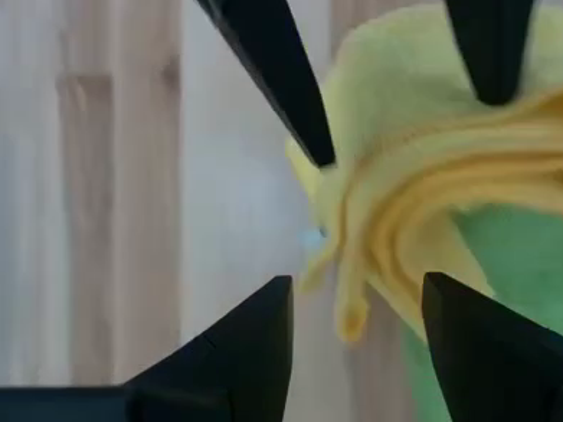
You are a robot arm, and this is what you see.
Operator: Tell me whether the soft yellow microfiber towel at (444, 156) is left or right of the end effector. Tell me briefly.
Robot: My answer: right.
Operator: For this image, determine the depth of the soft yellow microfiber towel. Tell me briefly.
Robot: Somewhere near 123 mm.
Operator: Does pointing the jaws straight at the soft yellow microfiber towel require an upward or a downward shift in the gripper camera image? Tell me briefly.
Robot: It's up.
